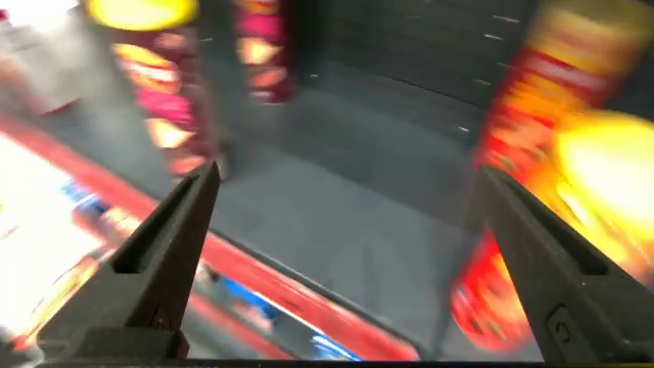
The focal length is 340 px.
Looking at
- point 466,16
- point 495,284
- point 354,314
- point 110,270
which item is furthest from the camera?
point 466,16

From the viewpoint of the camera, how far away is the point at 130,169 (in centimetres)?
43.1

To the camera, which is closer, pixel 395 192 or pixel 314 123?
pixel 395 192

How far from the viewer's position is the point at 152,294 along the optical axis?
7.5 centimetres

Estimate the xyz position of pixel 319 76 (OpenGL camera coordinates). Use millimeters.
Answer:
(-8, 173, -537)

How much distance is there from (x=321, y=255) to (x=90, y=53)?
0.59 metres

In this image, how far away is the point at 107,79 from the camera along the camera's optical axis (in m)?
0.56

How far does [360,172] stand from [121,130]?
1.138 ft

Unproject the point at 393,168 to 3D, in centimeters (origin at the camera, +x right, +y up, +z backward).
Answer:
(8.8, 2.0, -42.3)

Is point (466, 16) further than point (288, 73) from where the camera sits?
No

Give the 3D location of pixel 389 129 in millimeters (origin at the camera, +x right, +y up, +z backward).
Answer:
(91, 76, -467)

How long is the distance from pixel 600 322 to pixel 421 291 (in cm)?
27.3

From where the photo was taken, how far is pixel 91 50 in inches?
24.11

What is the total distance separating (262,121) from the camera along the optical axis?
1.575 feet

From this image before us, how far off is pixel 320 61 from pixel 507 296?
41.3 cm

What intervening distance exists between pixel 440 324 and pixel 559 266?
25.8cm

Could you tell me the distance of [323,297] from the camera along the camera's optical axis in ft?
1.07

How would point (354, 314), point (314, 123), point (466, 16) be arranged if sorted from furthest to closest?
point (314, 123) → point (466, 16) → point (354, 314)

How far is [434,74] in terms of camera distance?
1.448ft

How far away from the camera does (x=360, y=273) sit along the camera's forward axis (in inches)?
13.29

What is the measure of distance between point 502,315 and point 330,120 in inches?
12.66

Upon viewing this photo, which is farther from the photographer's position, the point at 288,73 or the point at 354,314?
the point at 288,73

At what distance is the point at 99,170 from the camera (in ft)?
1.42
